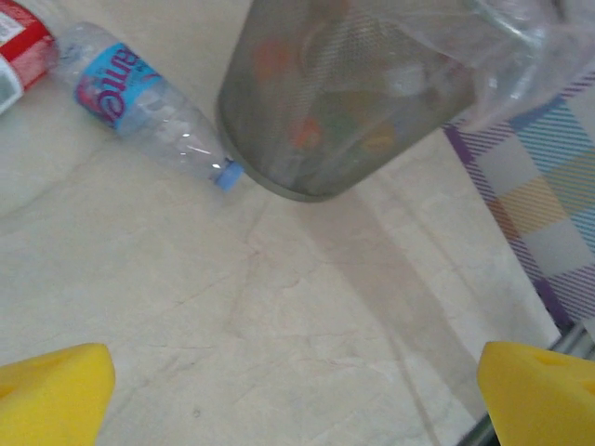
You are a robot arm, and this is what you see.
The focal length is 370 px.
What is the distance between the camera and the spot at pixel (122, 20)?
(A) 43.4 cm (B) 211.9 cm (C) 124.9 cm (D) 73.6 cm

(A)

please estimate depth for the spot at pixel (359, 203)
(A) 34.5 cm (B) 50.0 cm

(B)

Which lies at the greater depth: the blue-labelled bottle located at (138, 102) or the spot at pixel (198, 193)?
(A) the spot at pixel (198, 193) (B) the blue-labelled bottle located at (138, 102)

(A)

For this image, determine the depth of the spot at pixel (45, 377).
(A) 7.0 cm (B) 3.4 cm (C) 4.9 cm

(A)

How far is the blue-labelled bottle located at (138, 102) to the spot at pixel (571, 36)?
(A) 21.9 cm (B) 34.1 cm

(B)

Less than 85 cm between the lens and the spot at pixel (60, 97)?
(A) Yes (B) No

(A)

